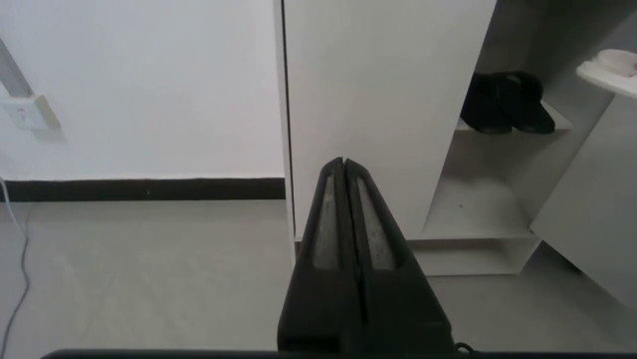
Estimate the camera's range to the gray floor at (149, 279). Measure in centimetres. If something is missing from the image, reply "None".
71.1
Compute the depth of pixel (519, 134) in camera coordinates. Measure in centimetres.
68.9
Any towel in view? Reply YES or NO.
NO
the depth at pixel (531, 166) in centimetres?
65.3
